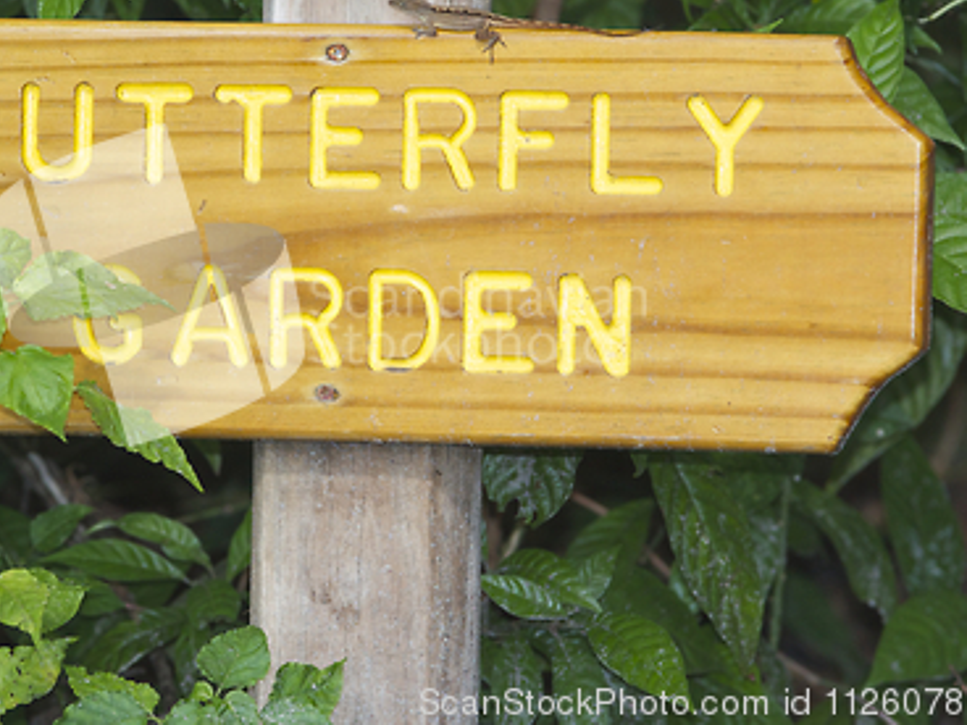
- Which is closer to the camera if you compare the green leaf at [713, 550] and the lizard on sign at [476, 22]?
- the lizard on sign
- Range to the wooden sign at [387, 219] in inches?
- 22.7 inches
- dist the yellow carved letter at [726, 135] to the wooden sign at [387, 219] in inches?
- 5.1 inches
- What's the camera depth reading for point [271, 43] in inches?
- 23.0 inches
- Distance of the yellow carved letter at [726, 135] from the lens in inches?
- 22.6 inches
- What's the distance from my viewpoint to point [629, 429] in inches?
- 22.5 inches
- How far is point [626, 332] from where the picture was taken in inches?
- 22.5 inches
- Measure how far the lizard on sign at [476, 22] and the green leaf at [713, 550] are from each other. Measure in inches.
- 11.8 inches
